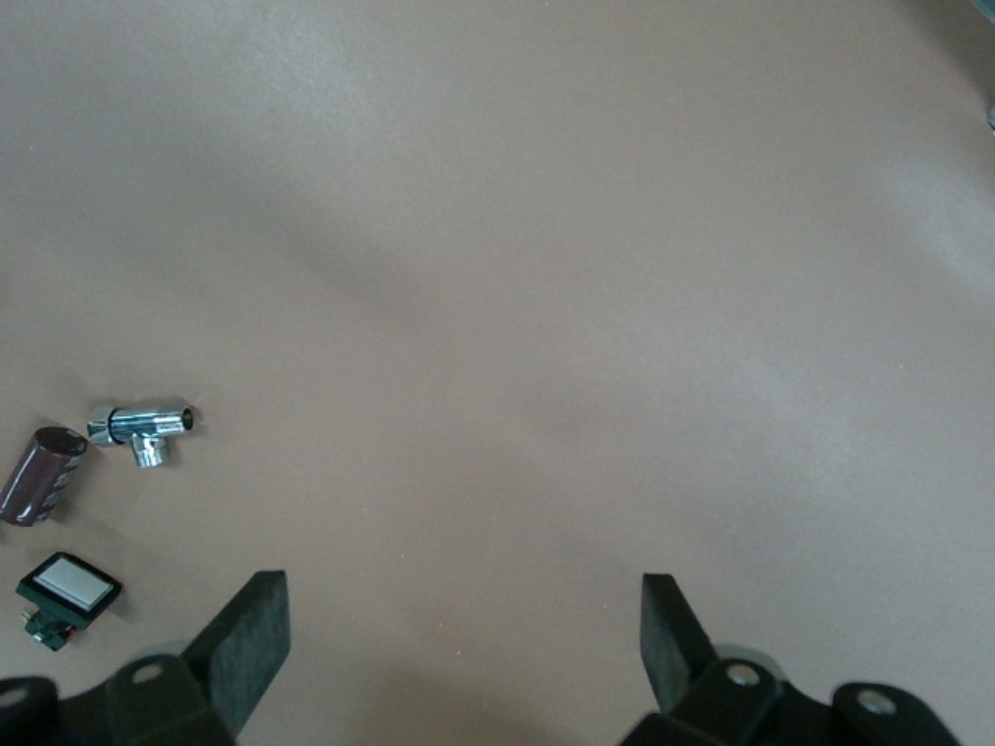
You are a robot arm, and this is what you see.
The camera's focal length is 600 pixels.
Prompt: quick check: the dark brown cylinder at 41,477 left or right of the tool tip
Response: left

